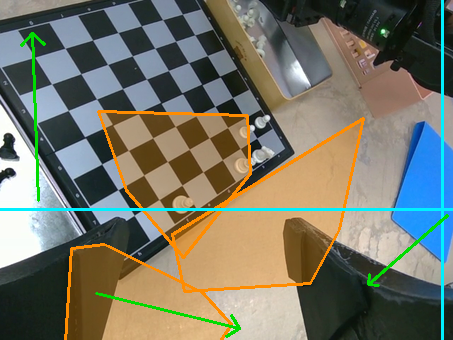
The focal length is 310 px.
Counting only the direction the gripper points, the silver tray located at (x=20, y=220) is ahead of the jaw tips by 3.0 inches.
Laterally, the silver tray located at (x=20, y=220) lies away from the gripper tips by 7.3 inches left.
